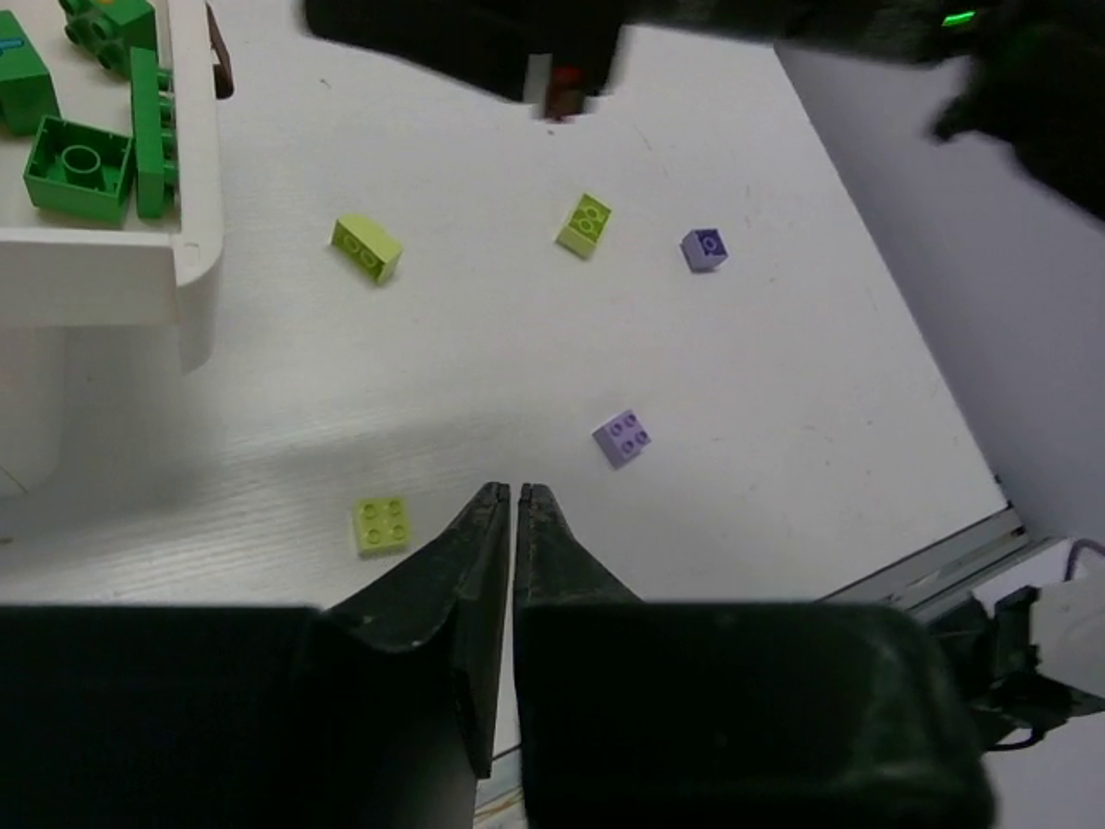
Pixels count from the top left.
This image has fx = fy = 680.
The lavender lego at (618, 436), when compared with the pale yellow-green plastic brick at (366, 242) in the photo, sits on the right.
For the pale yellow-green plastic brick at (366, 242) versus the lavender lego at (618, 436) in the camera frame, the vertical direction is up.
